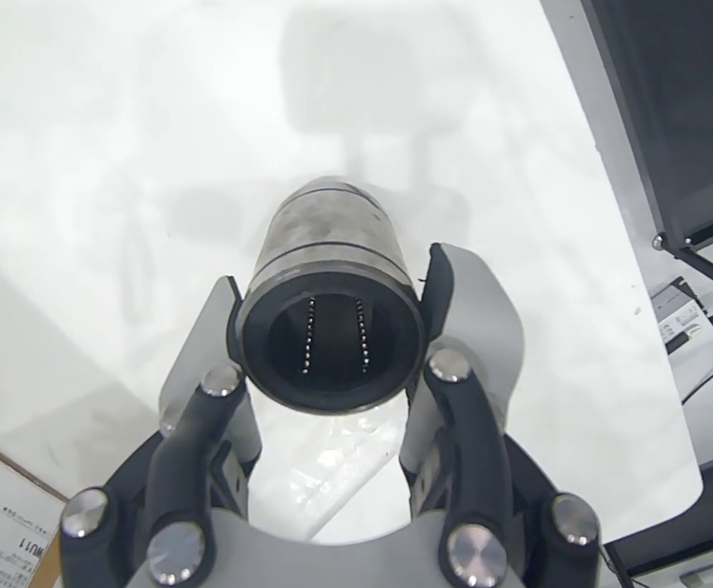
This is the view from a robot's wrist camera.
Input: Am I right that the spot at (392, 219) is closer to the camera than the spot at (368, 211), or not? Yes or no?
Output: no
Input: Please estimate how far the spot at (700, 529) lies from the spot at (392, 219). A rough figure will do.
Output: About 1.76 m, straight-line.
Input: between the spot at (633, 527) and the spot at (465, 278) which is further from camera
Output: The spot at (633, 527) is more distant.
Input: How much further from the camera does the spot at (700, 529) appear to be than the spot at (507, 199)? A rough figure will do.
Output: About 1.09 m.
